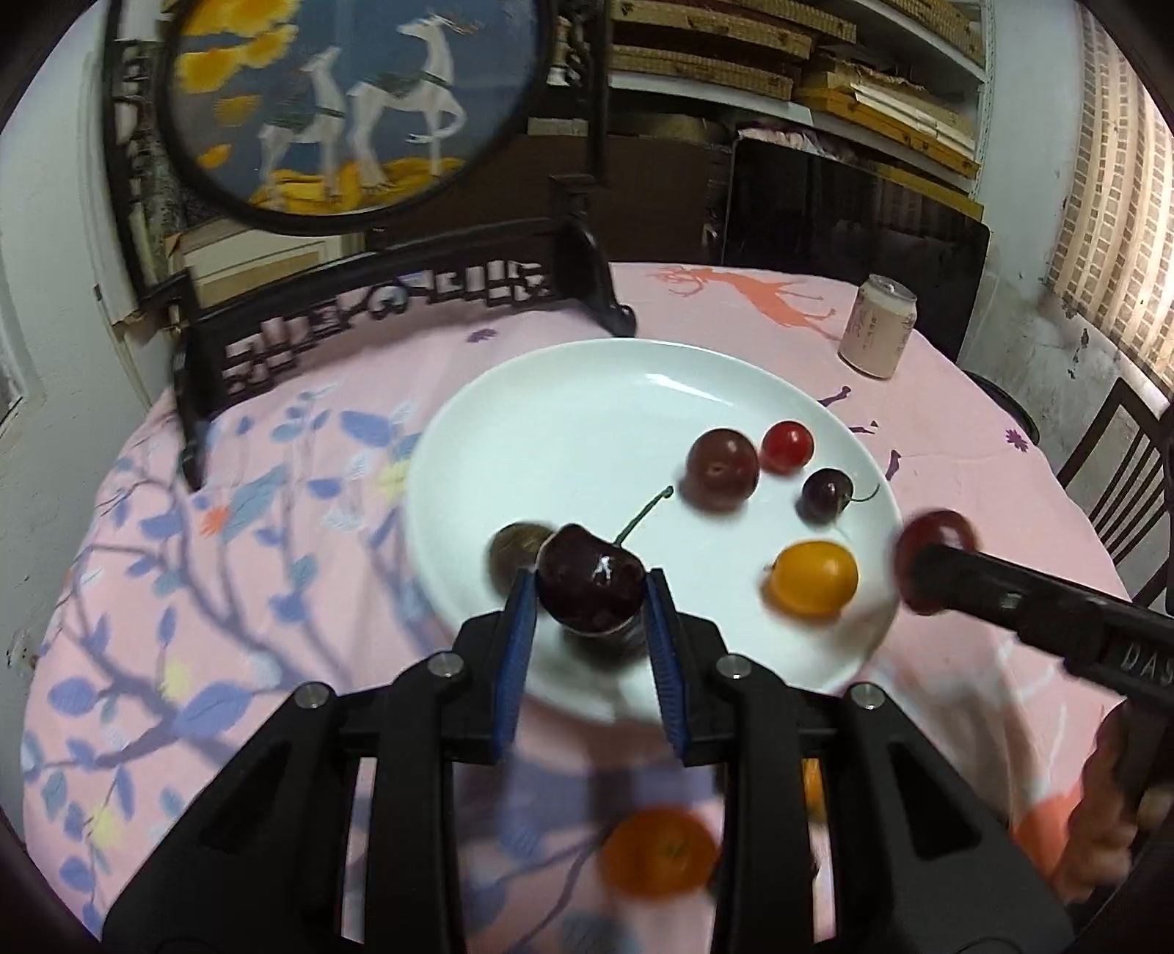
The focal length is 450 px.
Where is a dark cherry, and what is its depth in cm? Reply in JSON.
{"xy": [591, 580], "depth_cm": 11.0}
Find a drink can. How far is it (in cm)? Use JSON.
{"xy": [877, 327], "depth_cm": 34.1}
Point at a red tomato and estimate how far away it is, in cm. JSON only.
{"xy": [787, 446], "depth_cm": 24.3}
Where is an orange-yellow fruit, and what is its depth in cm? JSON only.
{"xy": [815, 578], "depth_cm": 17.0}
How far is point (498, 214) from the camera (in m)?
0.93
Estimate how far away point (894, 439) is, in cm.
29.8
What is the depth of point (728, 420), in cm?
28.9
